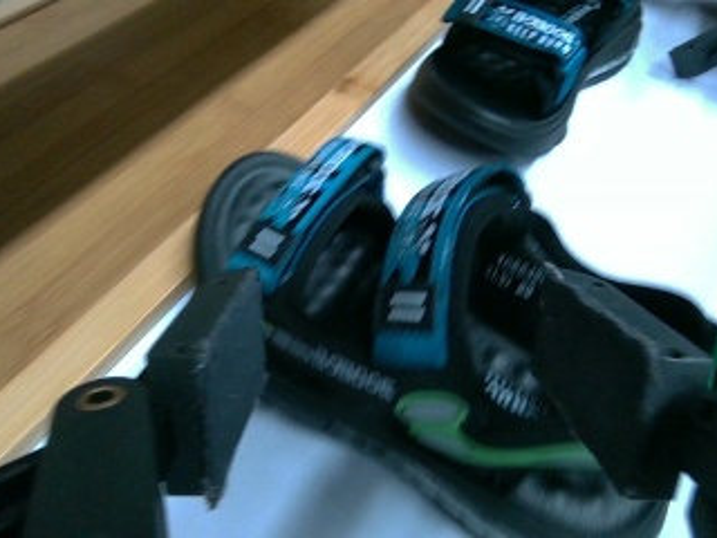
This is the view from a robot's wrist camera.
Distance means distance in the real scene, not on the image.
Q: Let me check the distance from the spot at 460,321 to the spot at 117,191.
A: 17.7cm
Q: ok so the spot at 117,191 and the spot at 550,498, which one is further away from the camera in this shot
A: The spot at 117,191
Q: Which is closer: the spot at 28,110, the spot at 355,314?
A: The spot at 355,314
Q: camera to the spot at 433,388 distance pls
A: 12.5cm
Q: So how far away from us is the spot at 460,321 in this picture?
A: 12.1cm
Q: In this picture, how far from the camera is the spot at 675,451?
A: 7.0cm
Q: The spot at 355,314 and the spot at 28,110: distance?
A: 21.1cm
